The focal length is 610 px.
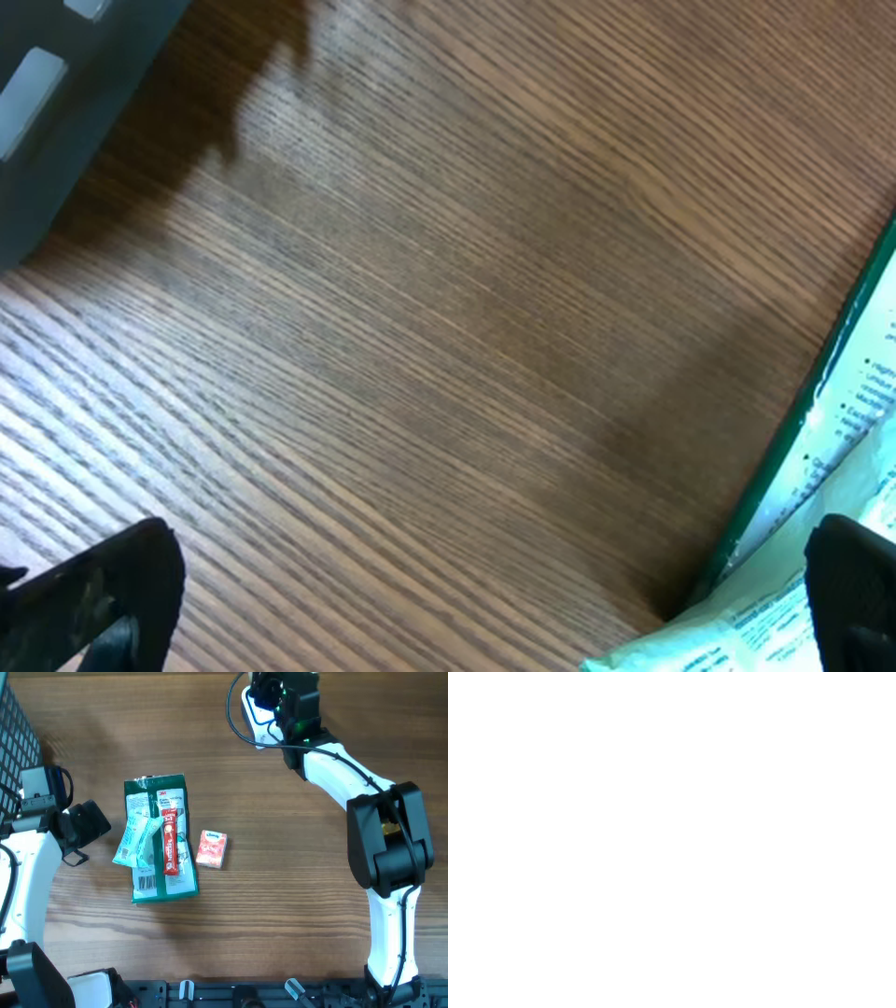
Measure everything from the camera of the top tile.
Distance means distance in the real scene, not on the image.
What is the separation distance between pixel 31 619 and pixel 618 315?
6.00 inches

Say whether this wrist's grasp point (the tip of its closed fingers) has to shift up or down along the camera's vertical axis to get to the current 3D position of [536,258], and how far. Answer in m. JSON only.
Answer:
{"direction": "up", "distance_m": 0.057}

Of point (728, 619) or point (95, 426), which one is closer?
point (728, 619)

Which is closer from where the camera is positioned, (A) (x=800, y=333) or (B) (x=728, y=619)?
(B) (x=728, y=619)

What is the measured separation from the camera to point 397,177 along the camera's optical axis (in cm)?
18.1

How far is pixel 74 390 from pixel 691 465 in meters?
0.191

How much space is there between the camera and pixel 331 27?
0.178 m

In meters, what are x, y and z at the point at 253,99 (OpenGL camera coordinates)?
(-0.056, 0.069, -0.181)

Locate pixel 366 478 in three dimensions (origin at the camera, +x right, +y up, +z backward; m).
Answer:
(-0.025, -0.044, -0.190)

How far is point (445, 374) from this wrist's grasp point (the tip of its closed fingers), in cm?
9.4

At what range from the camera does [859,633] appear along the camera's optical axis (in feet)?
0.241

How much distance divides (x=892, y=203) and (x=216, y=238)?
204 mm

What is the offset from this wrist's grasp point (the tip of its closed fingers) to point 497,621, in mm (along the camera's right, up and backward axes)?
(9, -58, -97)

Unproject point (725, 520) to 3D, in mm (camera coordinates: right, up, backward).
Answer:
(88, -58, -184)

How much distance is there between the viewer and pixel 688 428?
18.2 centimetres

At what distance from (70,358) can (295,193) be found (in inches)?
3.36

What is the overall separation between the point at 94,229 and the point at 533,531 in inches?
6.33

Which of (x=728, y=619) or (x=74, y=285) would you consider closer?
(x=728, y=619)

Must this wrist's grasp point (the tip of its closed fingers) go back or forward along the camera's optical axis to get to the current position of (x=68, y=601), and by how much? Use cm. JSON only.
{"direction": "back", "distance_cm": 2.3}

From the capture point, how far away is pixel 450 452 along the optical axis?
18.8 centimetres

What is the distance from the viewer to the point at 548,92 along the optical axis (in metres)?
0.176

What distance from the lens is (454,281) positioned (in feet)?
0.599

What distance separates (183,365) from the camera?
19.0 centimetres

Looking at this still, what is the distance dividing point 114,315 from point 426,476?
10.5 centimetres

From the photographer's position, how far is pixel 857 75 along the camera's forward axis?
0.170m
